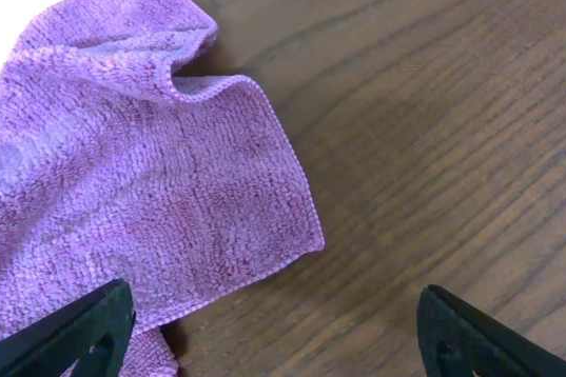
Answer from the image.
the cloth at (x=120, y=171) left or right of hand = Left
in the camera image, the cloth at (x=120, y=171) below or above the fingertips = Above
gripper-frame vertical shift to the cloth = Up 1.5 cm
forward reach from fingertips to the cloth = 6.6 cm
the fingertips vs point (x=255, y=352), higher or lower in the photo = Higher
